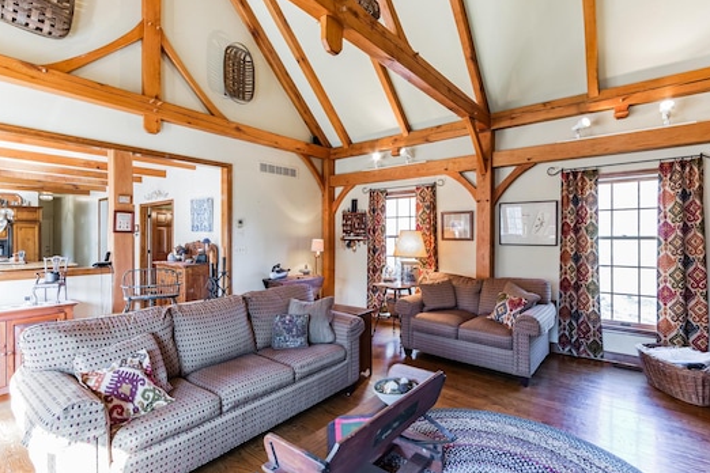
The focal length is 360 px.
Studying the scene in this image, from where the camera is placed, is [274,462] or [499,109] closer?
[274,462]

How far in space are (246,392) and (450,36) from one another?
4.28m

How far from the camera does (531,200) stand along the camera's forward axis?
14.9ft

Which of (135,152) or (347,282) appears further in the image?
(347,282)

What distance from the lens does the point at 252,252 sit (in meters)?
5.60

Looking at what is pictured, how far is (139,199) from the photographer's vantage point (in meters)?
8.19

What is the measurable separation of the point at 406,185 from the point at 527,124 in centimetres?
196

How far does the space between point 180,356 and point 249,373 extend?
0.53m

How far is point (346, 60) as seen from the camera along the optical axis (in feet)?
16.7

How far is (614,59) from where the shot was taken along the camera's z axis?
12.2ft

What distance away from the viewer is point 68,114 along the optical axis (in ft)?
12.5

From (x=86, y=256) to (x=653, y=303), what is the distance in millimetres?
11440

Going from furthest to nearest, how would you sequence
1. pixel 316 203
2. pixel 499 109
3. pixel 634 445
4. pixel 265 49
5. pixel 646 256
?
pixel 316 203, pixel 265 49, pixel 499 109, pixel 646 256, pixel 634 445

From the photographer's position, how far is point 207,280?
5.49 m

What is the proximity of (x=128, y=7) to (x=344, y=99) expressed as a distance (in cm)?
288

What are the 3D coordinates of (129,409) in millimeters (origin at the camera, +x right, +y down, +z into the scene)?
(-1244, 962, 2077)

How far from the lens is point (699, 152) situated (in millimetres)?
3497

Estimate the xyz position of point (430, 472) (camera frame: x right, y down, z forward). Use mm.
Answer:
(464, 1436, 2204)

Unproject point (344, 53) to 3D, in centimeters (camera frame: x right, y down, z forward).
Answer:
(-13, -255, 500)

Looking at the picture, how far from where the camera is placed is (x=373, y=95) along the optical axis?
5.38 m

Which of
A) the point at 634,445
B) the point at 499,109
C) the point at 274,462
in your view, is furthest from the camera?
the point at 499,109

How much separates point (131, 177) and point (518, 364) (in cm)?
468

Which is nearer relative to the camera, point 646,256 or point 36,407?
point 36,407
